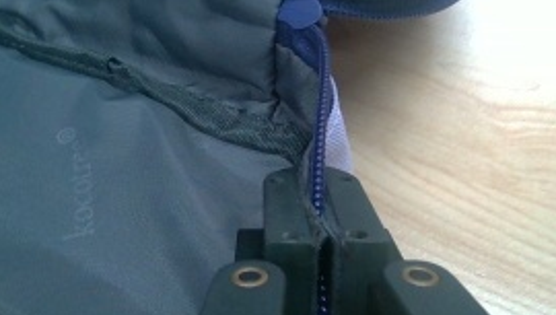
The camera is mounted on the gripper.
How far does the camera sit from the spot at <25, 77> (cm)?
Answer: 16.8 cm.
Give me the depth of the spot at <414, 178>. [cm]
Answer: I'd say 14.7 cm.
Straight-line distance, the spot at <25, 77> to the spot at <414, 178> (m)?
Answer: About 0.146 m, straight-line.
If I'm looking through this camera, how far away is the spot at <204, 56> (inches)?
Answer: Roughly 6.1 in from the viewpoint.
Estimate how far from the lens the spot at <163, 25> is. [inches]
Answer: It's roughly 6.2 in from the lens.
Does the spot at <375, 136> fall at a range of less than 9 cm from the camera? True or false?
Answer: False.
